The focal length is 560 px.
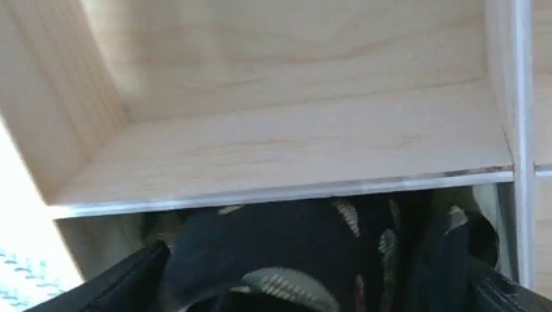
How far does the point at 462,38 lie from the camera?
0.459ft

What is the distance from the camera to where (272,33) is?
0.495 feet

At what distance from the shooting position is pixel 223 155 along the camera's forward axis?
140mm

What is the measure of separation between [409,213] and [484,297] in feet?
0.115

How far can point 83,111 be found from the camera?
152 mm

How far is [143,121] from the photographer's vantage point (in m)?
0.172

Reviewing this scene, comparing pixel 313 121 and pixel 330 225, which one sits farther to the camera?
pixel 313 121

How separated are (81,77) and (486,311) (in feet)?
0.379

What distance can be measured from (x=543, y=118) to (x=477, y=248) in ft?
0.106

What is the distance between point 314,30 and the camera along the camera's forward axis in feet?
0.486

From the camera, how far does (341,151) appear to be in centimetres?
12.7

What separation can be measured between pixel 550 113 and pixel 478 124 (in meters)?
0.016

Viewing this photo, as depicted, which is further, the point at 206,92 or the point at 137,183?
the point at 206,92

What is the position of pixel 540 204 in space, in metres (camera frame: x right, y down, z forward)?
(0.076, 0.014, 0.157)

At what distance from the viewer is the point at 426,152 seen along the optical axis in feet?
0.384

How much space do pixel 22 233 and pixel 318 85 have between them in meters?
0.131

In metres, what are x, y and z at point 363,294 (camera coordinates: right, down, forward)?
(0.019, 0.030, 0.118)

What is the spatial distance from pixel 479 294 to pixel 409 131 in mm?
40

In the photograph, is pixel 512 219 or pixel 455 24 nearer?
pixel 512 219

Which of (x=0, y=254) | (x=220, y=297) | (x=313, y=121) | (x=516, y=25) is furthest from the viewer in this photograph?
(x=0, y=254)

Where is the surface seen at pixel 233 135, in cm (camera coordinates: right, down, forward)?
(-1.1, -0.5, 14.9)

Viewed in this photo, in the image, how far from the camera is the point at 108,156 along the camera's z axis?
155 millimetres

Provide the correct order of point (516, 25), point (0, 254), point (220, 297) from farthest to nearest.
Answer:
point (0, 254) > point (220, 297) > point (516, 25)
